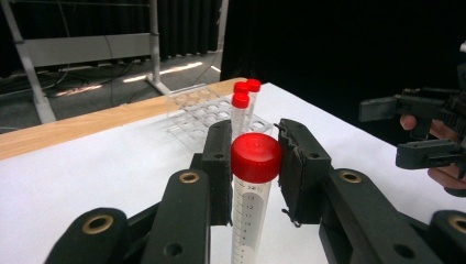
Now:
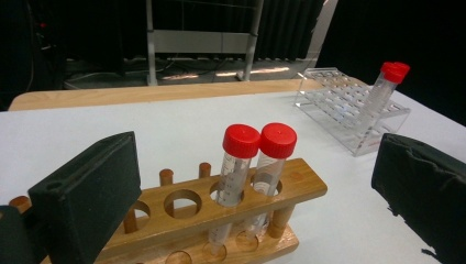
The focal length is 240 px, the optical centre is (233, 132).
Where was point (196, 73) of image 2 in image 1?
[98, 82]
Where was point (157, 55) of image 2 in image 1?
[42, 69]
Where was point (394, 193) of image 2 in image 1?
on the gripper
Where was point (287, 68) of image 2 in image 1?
[200, 63]
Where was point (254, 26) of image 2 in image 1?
[153, 25]
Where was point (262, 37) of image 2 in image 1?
[167, 34]
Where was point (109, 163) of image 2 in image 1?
on the gripper
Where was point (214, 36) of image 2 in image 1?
[109, 40]
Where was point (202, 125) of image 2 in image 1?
[37, 192]
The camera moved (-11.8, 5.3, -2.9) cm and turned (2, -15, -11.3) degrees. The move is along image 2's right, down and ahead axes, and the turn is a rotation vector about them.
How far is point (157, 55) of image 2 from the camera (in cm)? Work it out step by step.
In image 1: (42, 69)
Lens distortion: small
With the camera's turn undone = (42, 69) rotated by (-2, 15, 11.3) degrees = (142, 61)
Disparity in x = 142 - 157 = -15 px
Pixels from centre = 142 - 233 = -91 px
Depth = (focal length * move right - pixels from centre * move ahead) / disparity = (240 * (-11.8) - (-91) * (-2.9)) / (-15) = (-2832 - 263.9) / (-15) = -3095.9 / (-15) = 206.4 cm
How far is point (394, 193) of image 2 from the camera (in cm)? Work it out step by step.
In image 1: it moves with the camera, so can't triangulate
Depth by eye ~ 7.5 cm
